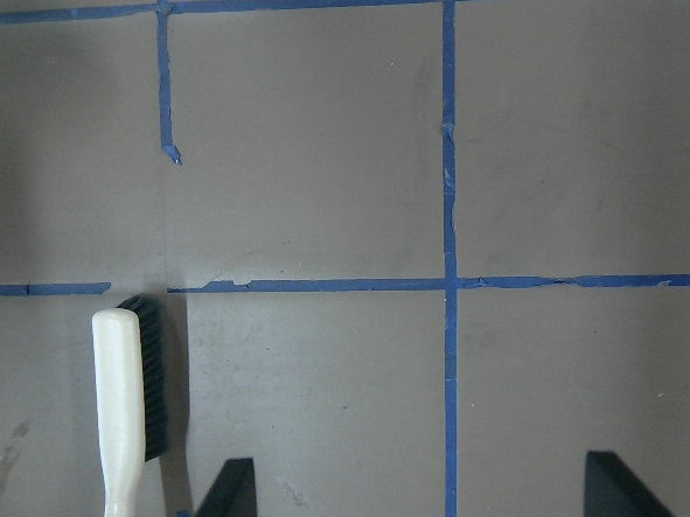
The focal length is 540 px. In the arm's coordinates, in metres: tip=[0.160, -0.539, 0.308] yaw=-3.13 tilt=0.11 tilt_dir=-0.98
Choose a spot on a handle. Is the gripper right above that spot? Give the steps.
Handle: pixel (118, 358)
Spot straight below the gripper: (412, 330)
Gap right in the image: about -0.233 m
Gap up in the image: about -0.012 m
Image right, in the arm's axes = (cos(yaw), sin(yaw)) = (cos(-3.13), sin(-3.13)) = (-1.000, -0.012)
Image up, in the arm's axes = (-sin(yaw), cos(yaw)) = (0.012, -1.000)
Move = gap right * image right + gap up * image up = -0.233 * (-1.000, -0.012) + (-0.012) * (0.012, -1.000) = (0.233, 0.015) m
Goal = tip + move = (0.160, -0.539) + (0.233, 0.015) = (0.393, -0.524) m
Length of the move = sqrt(0.233^2 + 0.015^2) = 0.233 m
Lined up (within 0.02 m)? 0.233 >= 0.02, so no
